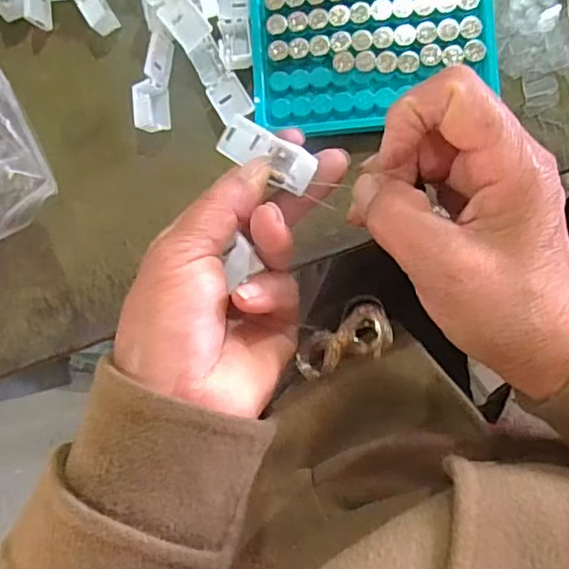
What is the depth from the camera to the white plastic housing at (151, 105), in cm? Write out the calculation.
Opposite edges: (148, 78), (148, 133)
Physical span parallel to the image plane ≈ 3.1 cm
Apparent span = 133 - 78 = 55 px
Focal length ≈ 590 px
Distance from the camera = focal length · physical span / apparent span = 590 · 3.1 / 55 = 33.3 cm
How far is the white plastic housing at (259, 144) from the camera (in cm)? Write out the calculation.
Opposite edges: (222, 133), (312, 179)
Physical span parallel to the image plane ≈ 4.4 cm
Apparent span = √((312 - 222)² + (179 - 133)²) = 101 px
Distance from the camera = focal length · physical span / apparent span = 590 · 4.4 / 101 = 25.7 cm
